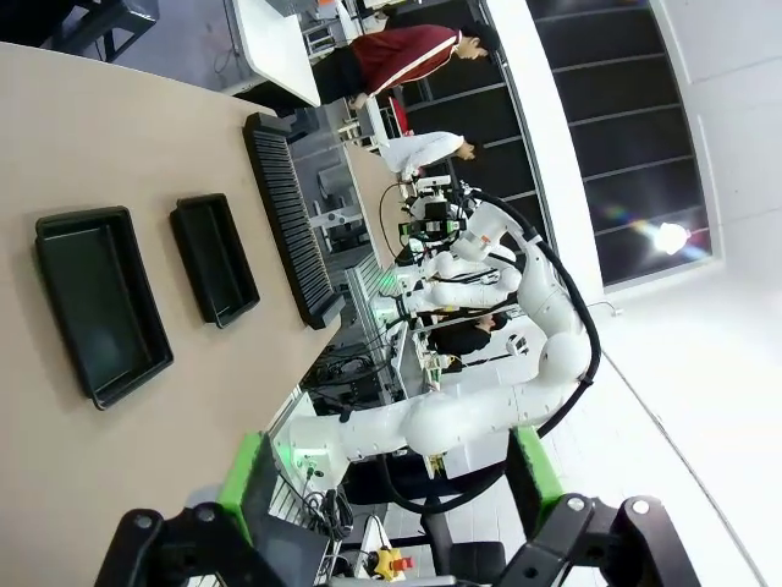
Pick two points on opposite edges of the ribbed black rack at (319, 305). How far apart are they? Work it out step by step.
Real span ≈ 48.2 cm
Opposite edges: (259, 113), (326, 324)
Span in pixels = sqrt((326 - 259)^2 + (324 - 113)^2) = 221 px
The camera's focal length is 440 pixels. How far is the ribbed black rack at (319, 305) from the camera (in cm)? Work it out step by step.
Depth = focal length * real span / span in pixels = 440 * 48.2 / 221 = 96.0 cm
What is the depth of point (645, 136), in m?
4.438
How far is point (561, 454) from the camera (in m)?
3.233
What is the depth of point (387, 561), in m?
1.074
